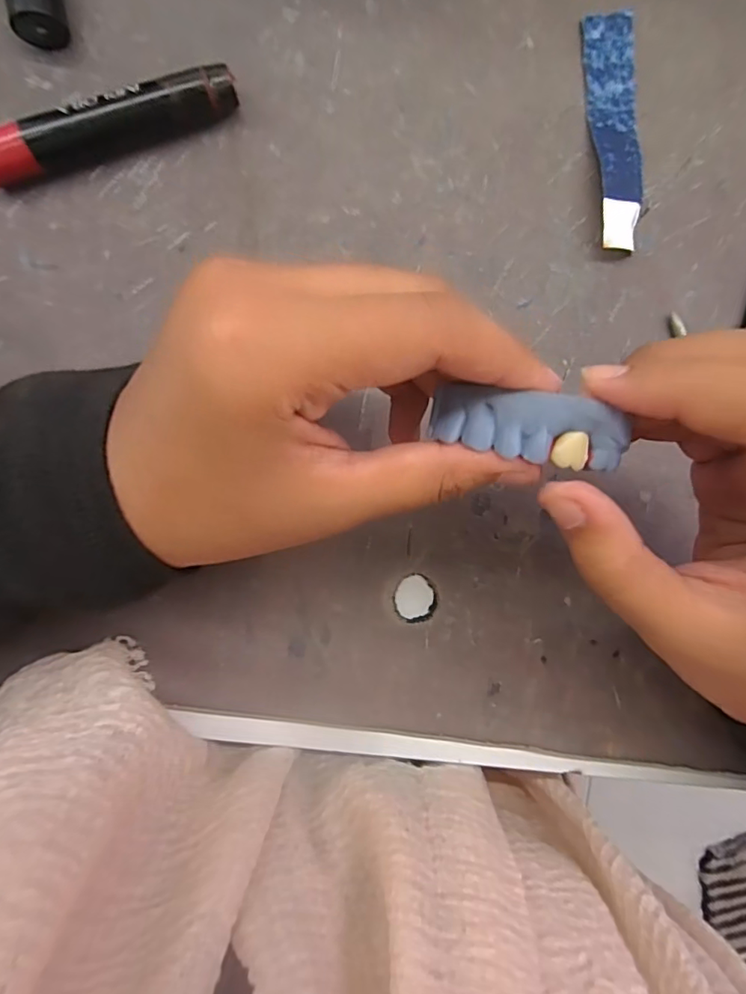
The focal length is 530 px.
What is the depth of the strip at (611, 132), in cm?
20.7
